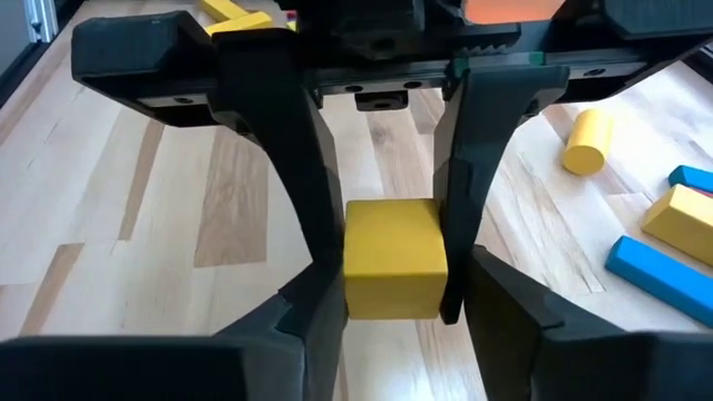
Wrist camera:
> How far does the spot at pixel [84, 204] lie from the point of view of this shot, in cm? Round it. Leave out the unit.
26
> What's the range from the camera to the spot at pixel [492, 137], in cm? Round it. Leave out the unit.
10
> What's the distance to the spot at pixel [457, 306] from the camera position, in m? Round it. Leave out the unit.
0.11
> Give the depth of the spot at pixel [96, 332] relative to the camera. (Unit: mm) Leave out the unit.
201
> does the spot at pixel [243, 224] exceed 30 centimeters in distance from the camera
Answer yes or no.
No.
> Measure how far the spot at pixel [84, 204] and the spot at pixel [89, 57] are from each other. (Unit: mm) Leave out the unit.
204
